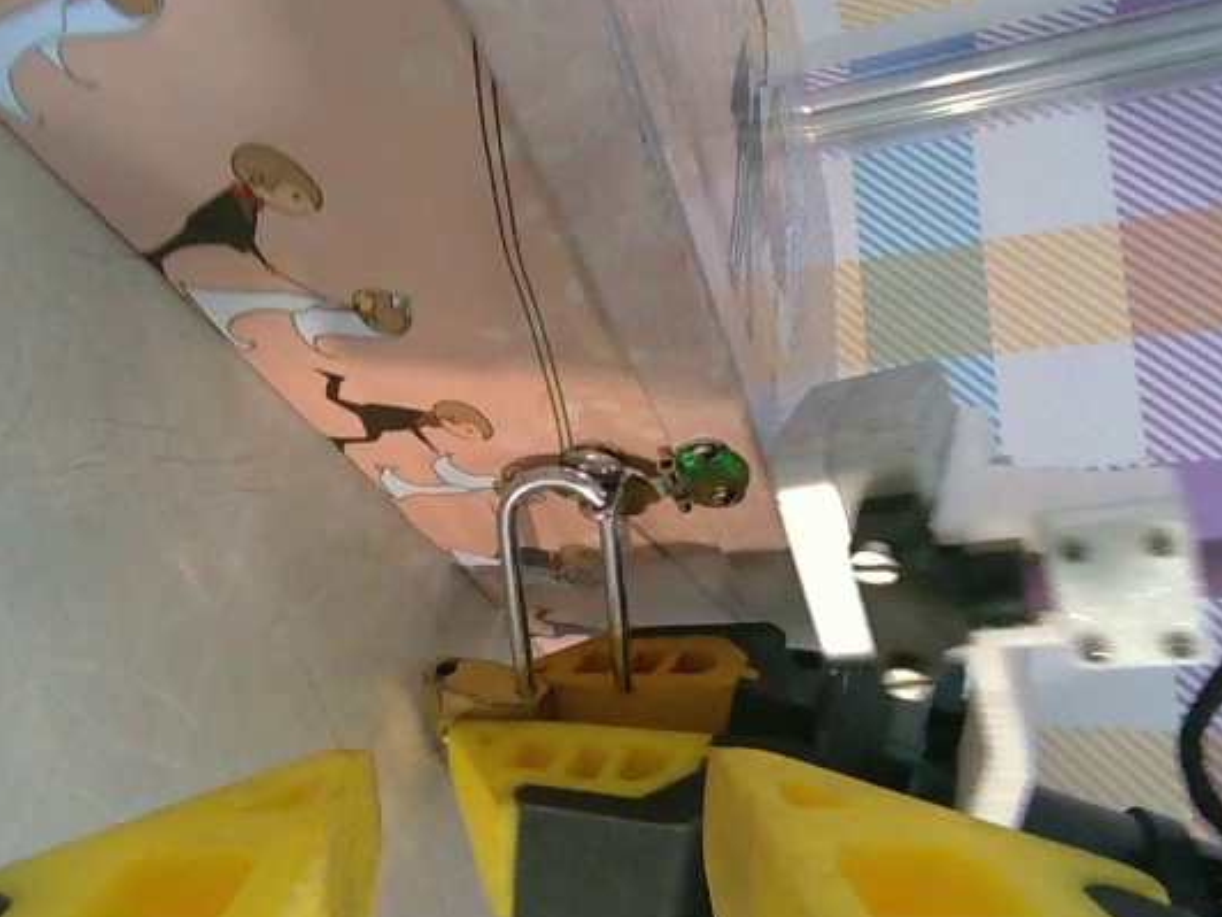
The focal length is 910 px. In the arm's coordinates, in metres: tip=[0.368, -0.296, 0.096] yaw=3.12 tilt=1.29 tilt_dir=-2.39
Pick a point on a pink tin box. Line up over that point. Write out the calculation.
Pink tin box: at (341, 205)
Where the gripper would land: (23, 782)
Offset right in the picture ≈ 0.000 m
Offset up in the picture ≈ 0.077 m
Picture right, in the arm's axes = (cos(yaw), sin(yaw)) = (cos(3.12), sin(3.12)) = (-1.000, 0.022)
Picture up, in the arm's axes = (-sin(yaw), cos(yaw)) = (-0.022, -1.000)
Move = offset right · picture right + offset up · picture up = 0.000 · (-1.000, 0.022) + 0.077 · (-0.022, -1.000) = (-0.002, -0.077) m
Goal = tip + move = (0.368, -0.296) + (-0.002, -0.077) = (0.366, -0.373) m
Length of the move = √((-0.002)² + (-0.077)²) = 0.077 m
Lined up to begin with (within 0.02 m)? 0.077 ≥ 0.02, so no
